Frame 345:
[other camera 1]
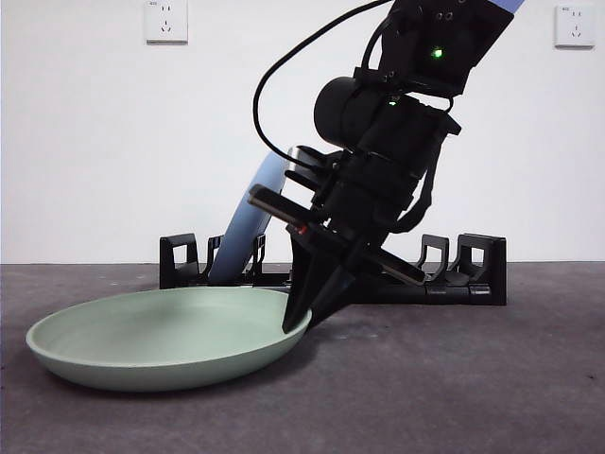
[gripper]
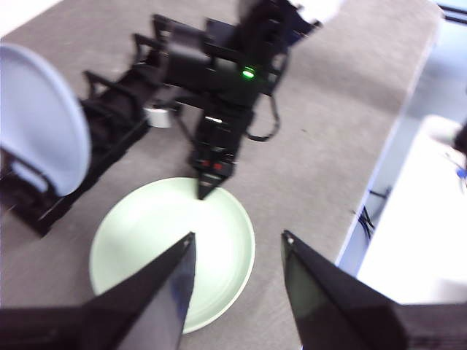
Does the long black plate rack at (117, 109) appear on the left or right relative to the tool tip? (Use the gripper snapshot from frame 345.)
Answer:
Left, as far as I can tell.
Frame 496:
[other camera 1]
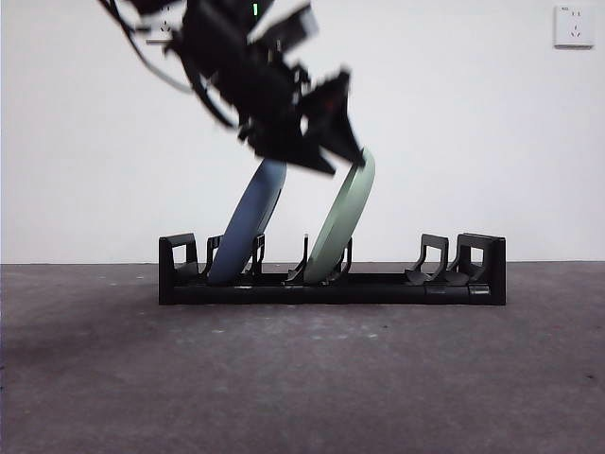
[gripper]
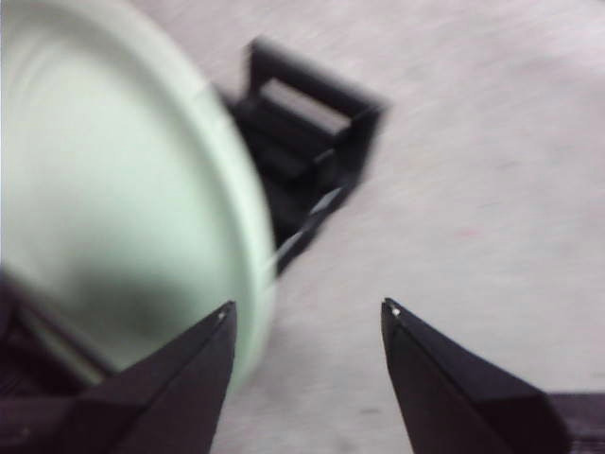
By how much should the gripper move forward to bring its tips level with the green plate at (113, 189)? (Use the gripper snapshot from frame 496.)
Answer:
It's 81 millimetres.
